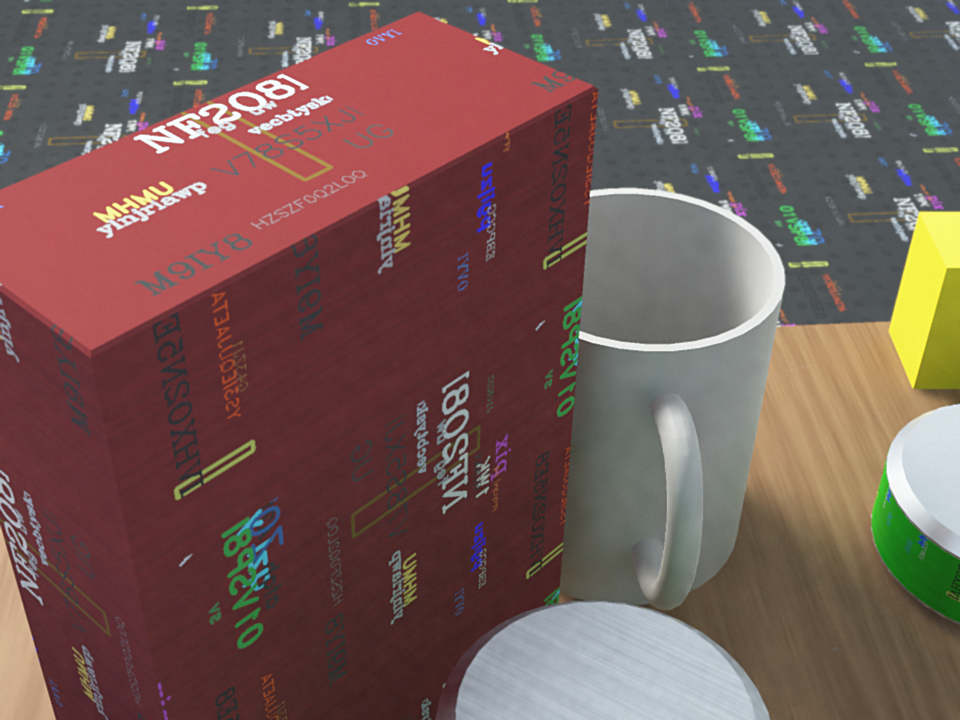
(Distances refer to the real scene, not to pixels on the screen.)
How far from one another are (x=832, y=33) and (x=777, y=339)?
259.7cm

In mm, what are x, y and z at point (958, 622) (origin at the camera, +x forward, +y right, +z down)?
(437, 153, 84)

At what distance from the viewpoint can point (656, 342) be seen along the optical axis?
1.576 ft

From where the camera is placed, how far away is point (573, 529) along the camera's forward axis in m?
0.430

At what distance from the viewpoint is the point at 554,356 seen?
0.357m

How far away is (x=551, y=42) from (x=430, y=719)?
2645mm

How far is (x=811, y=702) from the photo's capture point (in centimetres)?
41.7

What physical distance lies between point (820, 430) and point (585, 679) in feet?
0.884

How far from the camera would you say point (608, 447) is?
0.405 metres

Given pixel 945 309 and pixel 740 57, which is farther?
pixel 740 57

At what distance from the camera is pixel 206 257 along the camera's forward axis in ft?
0.851

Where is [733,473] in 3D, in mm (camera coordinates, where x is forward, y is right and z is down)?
(428, 79, 36)

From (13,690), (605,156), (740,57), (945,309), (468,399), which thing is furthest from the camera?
(740,57)

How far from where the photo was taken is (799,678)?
0.424 m

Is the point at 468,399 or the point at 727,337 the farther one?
the point at 727,337

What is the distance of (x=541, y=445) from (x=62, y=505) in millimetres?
138

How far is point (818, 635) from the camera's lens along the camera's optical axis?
0.438 m
